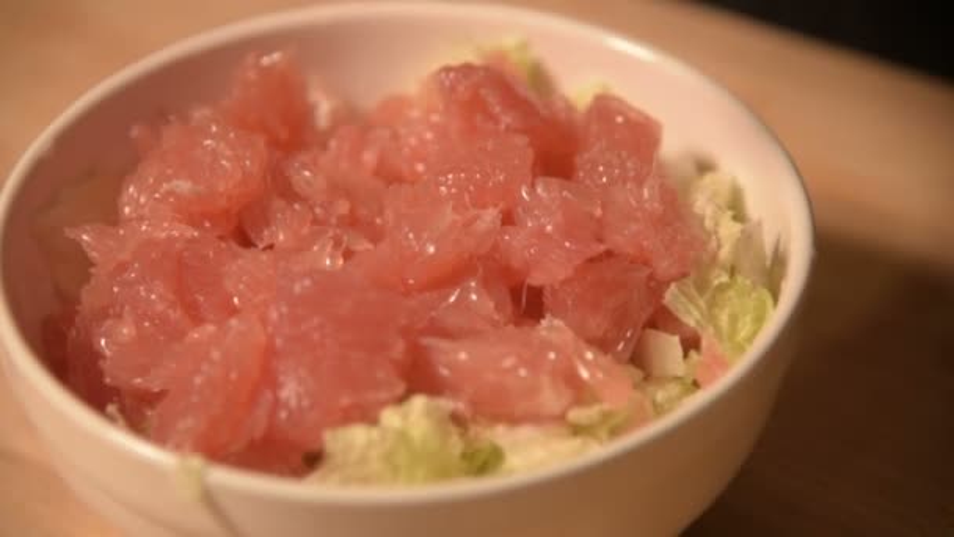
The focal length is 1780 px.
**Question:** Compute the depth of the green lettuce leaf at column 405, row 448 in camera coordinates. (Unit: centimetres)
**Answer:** About 30.6cm.

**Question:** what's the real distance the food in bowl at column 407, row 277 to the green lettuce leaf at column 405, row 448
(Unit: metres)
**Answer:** About 0.045m.

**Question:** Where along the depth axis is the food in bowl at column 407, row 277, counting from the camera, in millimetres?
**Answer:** About 340mm.

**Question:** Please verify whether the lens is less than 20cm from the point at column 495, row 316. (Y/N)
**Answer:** N.

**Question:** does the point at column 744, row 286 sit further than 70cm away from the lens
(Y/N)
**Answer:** N.

